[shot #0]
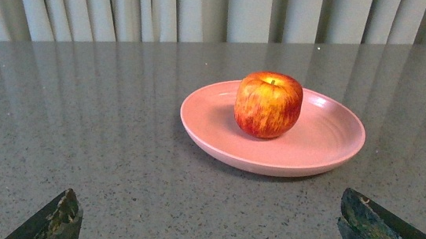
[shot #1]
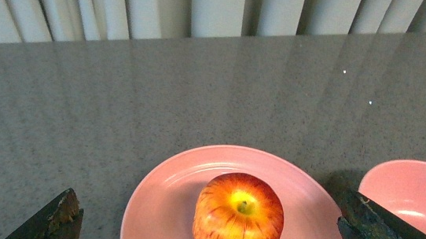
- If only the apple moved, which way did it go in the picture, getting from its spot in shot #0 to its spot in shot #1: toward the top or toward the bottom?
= toward the bottom
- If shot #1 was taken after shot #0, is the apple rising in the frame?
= no
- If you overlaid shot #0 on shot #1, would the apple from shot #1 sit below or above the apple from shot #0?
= below
